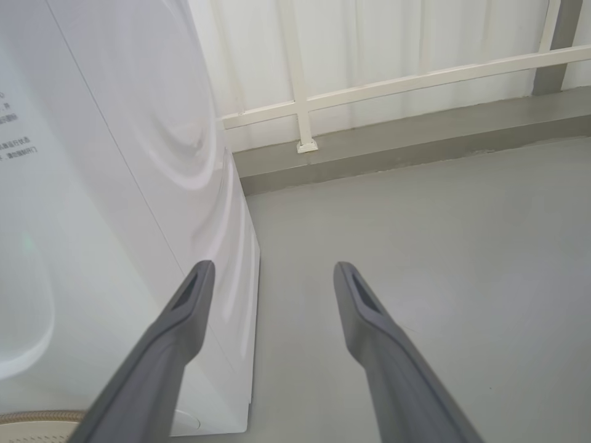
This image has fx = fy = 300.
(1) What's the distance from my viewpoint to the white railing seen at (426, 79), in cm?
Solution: That's 106.4 centimetres.
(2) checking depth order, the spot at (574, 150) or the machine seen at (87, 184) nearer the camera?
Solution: The machine seen at (87, 184).
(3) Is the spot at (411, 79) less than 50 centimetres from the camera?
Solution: no
